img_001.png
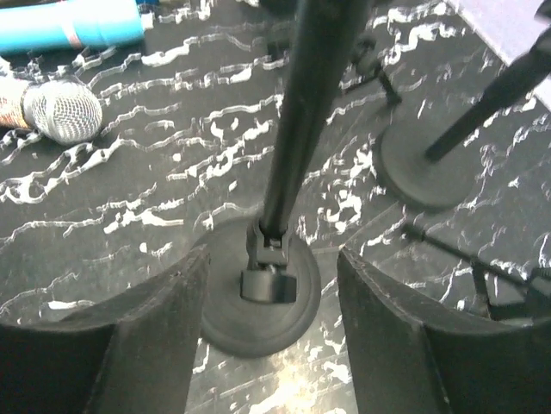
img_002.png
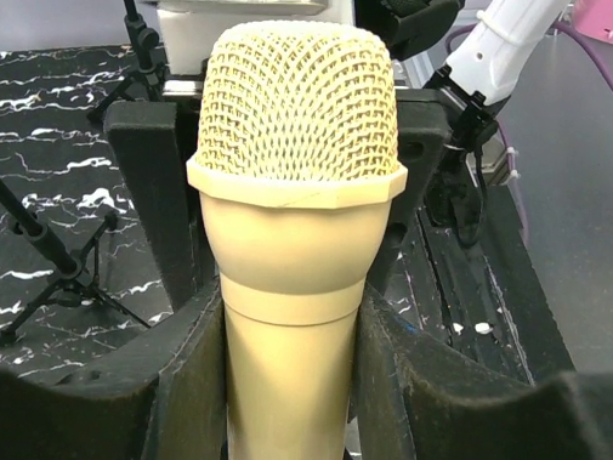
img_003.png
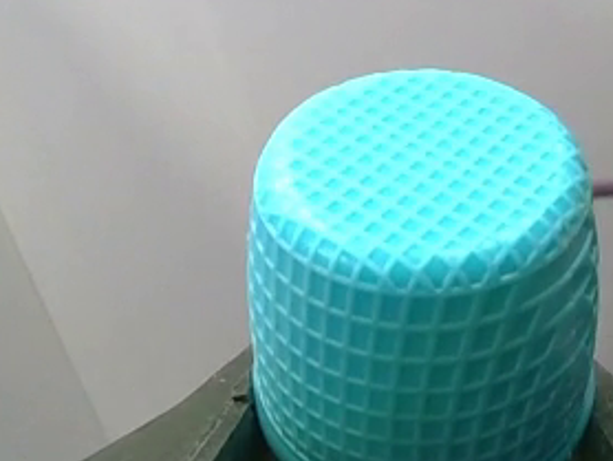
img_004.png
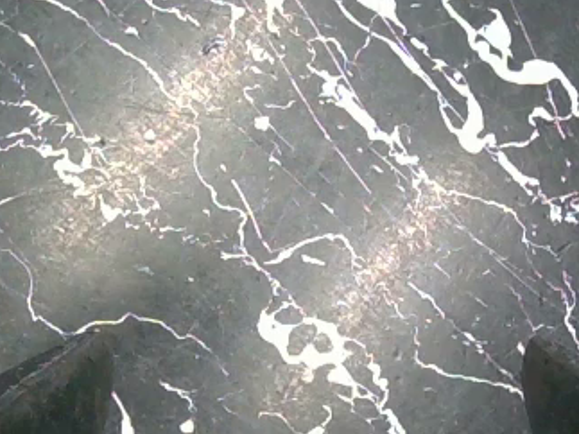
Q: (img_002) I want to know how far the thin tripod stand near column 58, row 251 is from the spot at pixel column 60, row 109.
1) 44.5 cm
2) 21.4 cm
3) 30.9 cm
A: 3
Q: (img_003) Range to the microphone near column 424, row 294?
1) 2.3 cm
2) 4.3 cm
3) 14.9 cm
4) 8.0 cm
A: 4
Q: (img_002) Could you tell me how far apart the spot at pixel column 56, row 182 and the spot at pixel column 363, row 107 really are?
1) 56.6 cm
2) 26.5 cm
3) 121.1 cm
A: 1
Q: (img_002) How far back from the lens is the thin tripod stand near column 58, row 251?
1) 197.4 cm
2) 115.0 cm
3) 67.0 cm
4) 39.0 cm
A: 4
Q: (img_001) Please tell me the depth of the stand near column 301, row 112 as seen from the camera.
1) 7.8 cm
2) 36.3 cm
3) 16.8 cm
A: 1
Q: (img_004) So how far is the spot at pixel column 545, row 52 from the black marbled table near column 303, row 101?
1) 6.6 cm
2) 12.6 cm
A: 2
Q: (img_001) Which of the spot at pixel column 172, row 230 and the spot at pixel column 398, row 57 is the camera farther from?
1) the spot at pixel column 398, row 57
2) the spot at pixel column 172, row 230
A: 1
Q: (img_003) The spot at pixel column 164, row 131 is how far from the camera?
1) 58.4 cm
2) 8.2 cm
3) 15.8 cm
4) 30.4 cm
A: 1
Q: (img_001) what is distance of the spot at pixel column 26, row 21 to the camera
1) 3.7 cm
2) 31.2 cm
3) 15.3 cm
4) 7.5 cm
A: 2
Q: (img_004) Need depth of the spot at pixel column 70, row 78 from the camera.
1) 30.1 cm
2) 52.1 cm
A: 1
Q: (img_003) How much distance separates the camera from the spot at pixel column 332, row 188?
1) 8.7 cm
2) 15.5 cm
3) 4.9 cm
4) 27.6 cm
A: 1
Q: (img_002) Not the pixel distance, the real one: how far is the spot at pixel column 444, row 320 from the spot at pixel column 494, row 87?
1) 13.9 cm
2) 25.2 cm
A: 2
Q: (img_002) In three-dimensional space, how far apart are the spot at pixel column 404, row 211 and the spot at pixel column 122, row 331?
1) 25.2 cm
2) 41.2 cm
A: 2
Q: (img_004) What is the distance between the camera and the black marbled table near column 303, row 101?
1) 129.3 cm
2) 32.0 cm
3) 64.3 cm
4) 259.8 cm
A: 2
